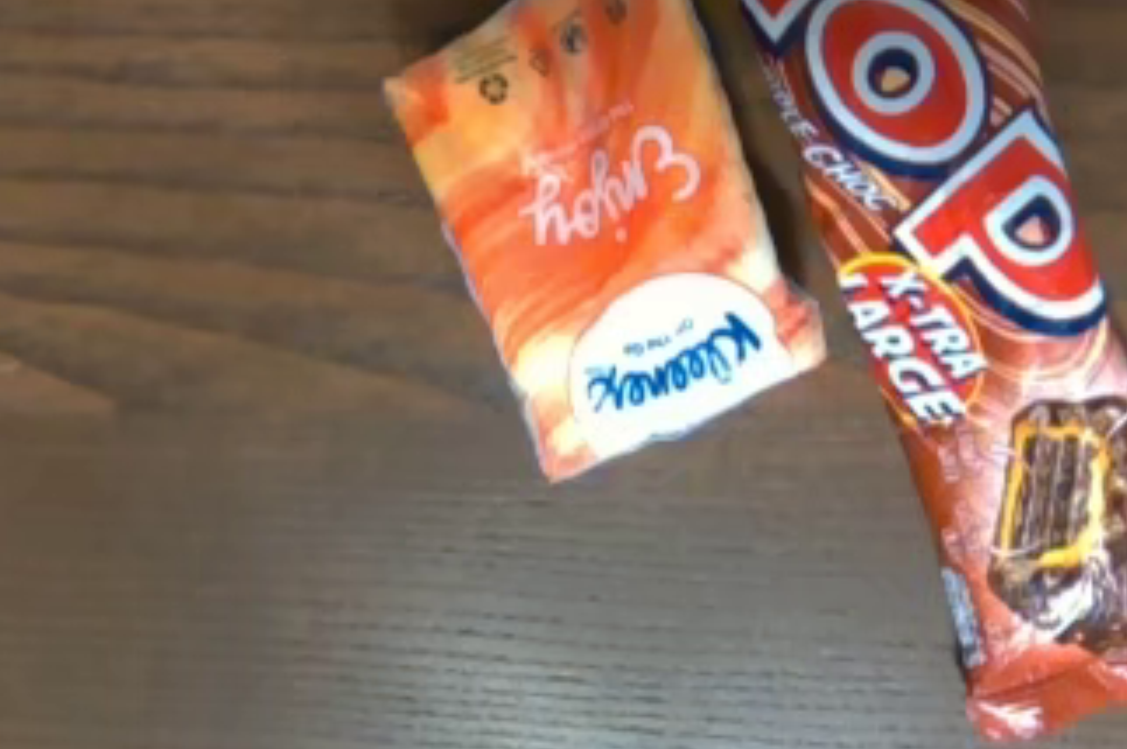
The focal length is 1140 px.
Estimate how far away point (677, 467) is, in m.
0.219
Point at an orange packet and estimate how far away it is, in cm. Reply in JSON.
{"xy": [568, 127], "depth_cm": 18.3}
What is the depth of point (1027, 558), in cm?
19.5
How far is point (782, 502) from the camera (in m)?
0.218
